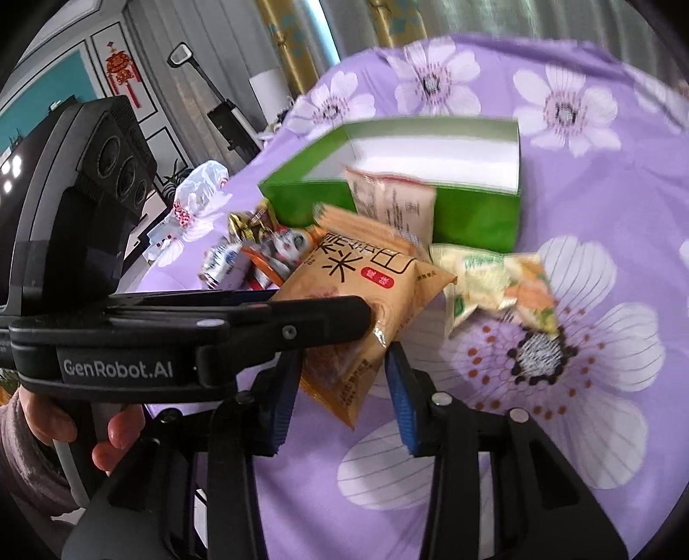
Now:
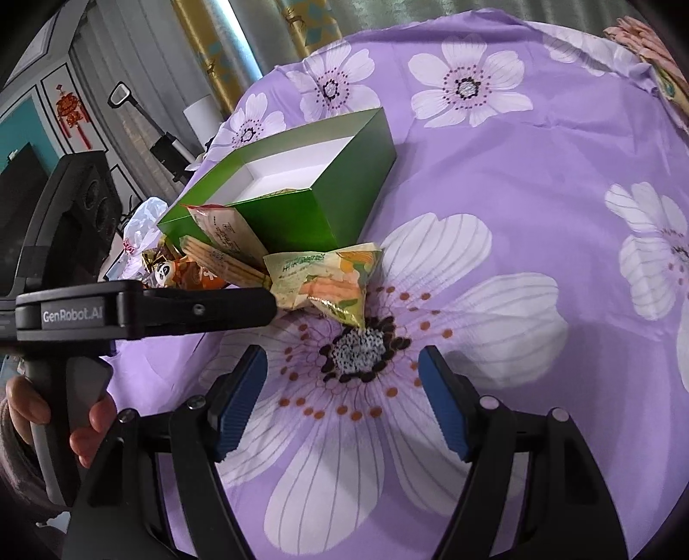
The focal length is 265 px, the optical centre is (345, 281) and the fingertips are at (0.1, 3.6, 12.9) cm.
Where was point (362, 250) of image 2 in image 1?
[533, 261]
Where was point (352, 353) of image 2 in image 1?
[537, 357]
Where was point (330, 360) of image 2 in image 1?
[518, 363]
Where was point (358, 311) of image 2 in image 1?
[554, 320]
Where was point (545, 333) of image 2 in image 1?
[653, 353]
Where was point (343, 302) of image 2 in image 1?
[545, 310]
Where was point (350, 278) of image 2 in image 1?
[541, 287]
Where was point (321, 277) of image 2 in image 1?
[520, 282]
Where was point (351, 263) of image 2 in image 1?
[533, 273]
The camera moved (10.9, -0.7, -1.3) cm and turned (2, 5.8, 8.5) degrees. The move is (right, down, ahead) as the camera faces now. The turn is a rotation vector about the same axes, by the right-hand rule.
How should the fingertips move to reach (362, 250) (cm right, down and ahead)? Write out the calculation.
Match in image 1: (533, 261)
Lens distortion: too large to triangulate
Depth ≈ 18.9 cm
Right of the camera = (x − centre x) × depth ÷ focal length = (362 − 345) × 18.9 ÷ 265 = 1.2 cm
Down from the camera = (y − centre y) × depth ÷ focal length = (250 − 281) × 18.9 ÷ 265 = -2.2 cm
From the fingertips = (right, down, depth) − fingertips = (1.2, -2.2, 18.9) − (0.1, 3.6, 12.9) = (1.1, -5.8, 6.0) cm
Would closing now pinch that exact spot? no
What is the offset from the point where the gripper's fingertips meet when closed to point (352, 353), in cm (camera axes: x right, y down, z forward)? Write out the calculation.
Match in image 1: (537, 357)
Lens distortion: too large to triangulate
Depth ≈ 15.3 cm
Right of the camera = (x − centre x) × depth ÷ focal length = (352 − 345) × 15.3 ÷ 265 = 0.4 cm
Down from the camera = (y − centre y) × depth ÷ focal length = (353 − 281) × 15.3 ÷ 265 = 4.2 cm
From the fingertips = (right, down, depth) − fingertips = (0.4, 4.2, 15.3) − (0.1, 3.6, 12.9) = (0.3, 0.6, 2.4) cm
Would closing now pinch that exact spot? no
